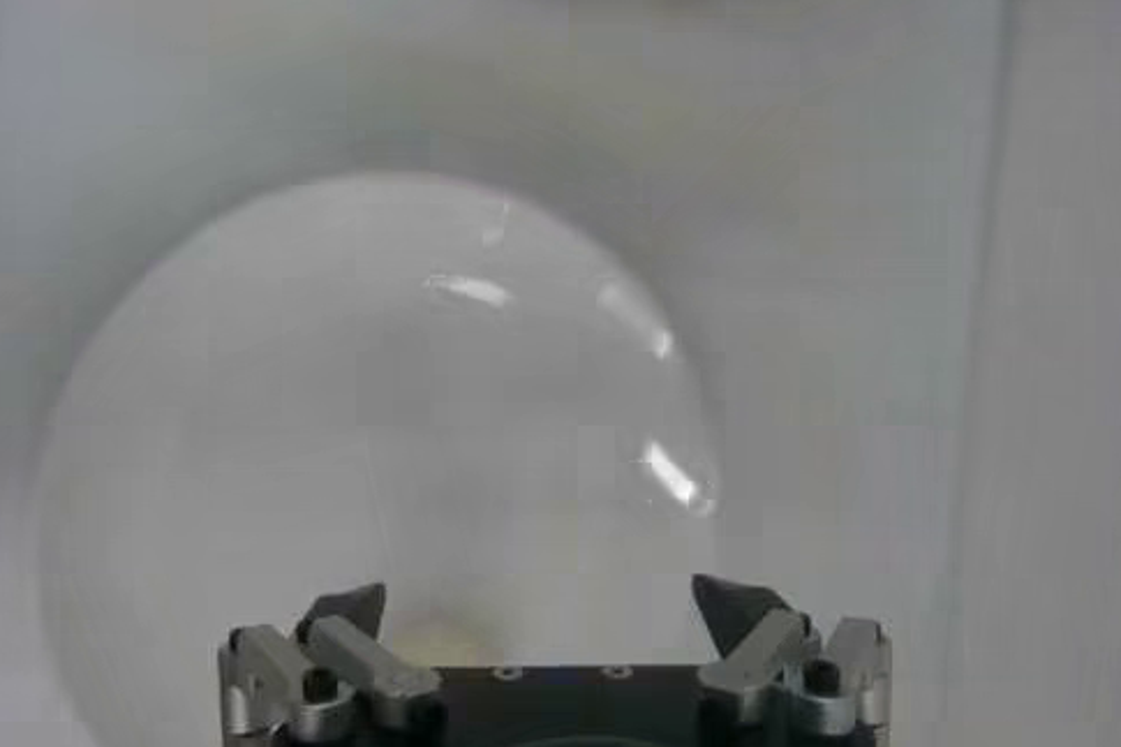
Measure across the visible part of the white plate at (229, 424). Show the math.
Actual span ≈ 30.6 cm
Edge pixels: (45, 590), (682, 354)
Apparent span = √((682 - 45)² + (590 - 354)²) = 679 px
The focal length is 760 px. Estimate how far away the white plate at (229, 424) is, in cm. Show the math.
Distance from the camera = focal length × actual span / apparent span = 760 × 30.6 / 679 = 34.3 cm
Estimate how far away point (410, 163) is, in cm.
36.0
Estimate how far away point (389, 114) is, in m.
0.355
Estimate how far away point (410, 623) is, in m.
0.365
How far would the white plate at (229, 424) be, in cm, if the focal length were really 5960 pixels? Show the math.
Distance from the camera = focal length × actual span / apparent span = 5960 × 30.6 / 679 = 268.6 cm
